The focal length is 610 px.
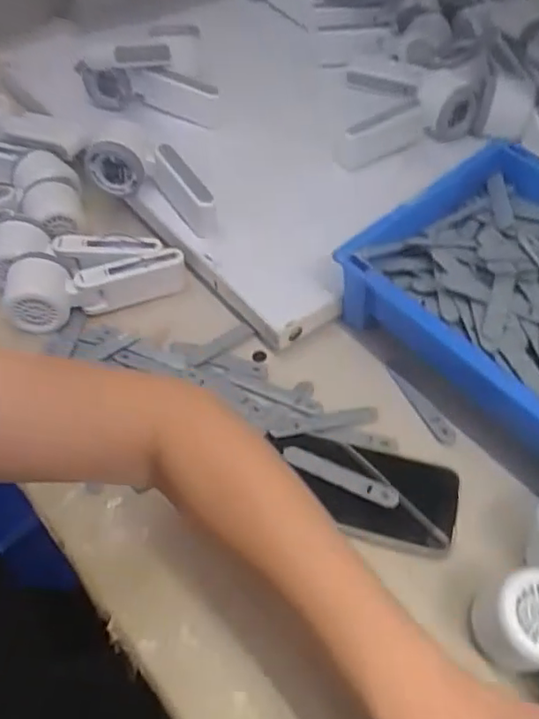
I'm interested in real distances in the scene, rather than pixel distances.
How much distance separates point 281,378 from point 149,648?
0.818 ft

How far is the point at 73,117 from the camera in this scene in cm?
69.4

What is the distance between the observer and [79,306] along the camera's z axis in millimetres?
578

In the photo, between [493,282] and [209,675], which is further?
[493,282]

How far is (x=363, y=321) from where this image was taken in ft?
1.844

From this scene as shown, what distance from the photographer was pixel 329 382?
1.791 feet

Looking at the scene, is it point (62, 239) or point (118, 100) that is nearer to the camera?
point (62, 239)

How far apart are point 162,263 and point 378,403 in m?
0.240

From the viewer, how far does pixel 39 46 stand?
81.2 cm

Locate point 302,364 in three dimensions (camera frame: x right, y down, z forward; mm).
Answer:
(30, 5, 560)

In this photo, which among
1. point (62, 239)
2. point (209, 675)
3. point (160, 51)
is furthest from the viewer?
point (160, 51)

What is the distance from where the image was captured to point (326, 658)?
403mm

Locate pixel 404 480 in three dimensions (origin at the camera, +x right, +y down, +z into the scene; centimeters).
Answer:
(10.6, 9.6, 47.7)

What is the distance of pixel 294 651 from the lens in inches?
16.20

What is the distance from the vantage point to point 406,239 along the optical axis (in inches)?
21.53

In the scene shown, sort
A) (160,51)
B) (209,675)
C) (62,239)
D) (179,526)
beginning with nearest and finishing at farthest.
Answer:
(209,675) → (179,526) → (62,239) → (160,51)

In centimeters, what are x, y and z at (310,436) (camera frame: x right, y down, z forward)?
(3.4, 6.4, 50.0)

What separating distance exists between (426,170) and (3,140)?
1.537 feet

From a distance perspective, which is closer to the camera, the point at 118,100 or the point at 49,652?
the point at 49,652

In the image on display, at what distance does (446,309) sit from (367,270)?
0.236 feet

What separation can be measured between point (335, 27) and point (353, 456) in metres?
0.569

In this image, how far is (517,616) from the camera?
36.4cm

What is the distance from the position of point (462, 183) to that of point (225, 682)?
45.3 centimetres
